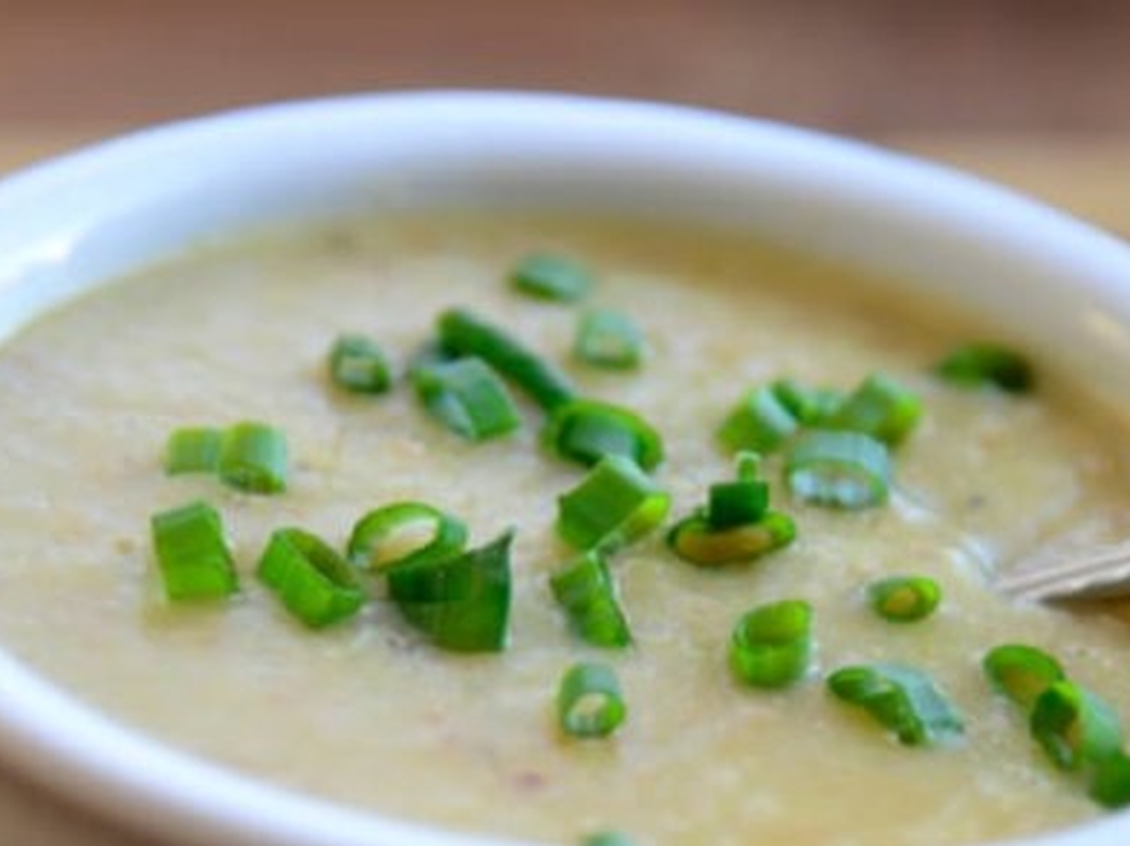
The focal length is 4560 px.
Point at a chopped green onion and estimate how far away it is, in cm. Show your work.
Position in the image: (504, 356)
Opposite edges: (440, 316), (573, 397)
Span in pixels = √((573 − 440)² + (397 − 316)²) = 156 px
True span ≈ 1.3 cm
Depth = focal length × true span / span in pixels = 4560 × 1.3 / 156 = 38.0 cm
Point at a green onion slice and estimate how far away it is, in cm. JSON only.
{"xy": [897, 700], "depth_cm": 32.9}
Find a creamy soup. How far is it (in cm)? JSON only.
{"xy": [498, 714], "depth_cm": 32.6}
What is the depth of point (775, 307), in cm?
39.0
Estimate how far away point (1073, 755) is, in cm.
32.9
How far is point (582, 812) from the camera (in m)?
0.317
